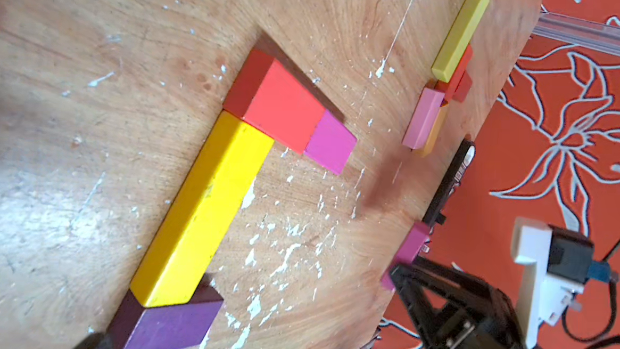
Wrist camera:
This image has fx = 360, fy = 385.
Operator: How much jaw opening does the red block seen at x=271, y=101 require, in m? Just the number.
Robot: 0.029
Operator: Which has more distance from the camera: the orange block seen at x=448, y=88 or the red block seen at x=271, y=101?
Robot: orange block
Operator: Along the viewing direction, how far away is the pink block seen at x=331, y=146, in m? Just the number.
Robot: 0.230
